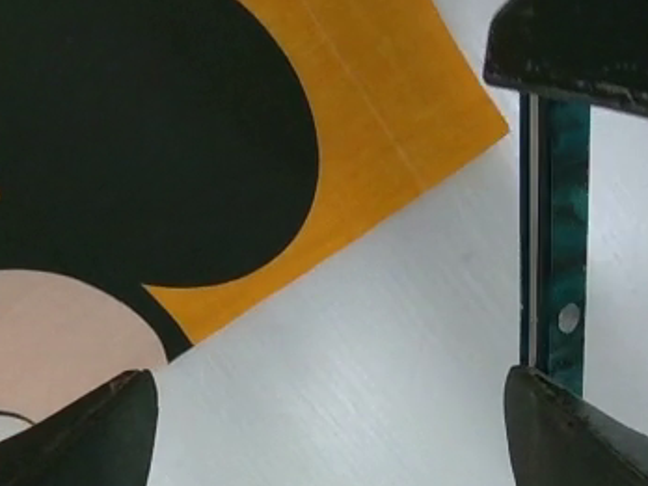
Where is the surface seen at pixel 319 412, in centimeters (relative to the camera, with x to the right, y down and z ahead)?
(-0.2, 7.9, 33.5)

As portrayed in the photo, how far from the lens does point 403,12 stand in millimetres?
314

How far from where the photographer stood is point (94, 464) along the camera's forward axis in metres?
0.110

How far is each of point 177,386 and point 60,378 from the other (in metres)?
0.053

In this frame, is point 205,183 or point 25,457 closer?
point 25,457

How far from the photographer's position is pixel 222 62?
31.4cm

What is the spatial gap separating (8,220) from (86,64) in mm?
76

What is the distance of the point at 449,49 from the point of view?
31.7 cm

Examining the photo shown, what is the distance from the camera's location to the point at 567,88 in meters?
0.121

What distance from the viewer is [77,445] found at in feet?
0.339

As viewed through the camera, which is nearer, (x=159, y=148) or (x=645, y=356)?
(x=159, y=148)

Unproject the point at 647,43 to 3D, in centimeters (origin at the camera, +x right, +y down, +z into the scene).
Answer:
(4.7, -2.9, 10.8)

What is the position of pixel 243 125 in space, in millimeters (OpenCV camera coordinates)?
(-35, -50, 317)

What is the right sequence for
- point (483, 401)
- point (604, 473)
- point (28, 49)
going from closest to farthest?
1. point (604, 473)
2. point (28, 49)
3. point (483, 401)

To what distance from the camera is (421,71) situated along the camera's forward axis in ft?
1.042

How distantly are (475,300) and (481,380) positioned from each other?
0.038m

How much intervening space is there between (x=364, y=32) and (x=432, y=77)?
1.38 inches

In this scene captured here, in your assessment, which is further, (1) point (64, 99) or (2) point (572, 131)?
(1) point (64, 99)

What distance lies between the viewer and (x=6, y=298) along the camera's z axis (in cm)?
32.1

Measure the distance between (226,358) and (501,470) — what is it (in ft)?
0.467

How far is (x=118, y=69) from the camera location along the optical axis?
31.3 cm

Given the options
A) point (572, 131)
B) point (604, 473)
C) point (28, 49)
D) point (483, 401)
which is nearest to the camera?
point (604, 473)

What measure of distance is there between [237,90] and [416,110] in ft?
0.254
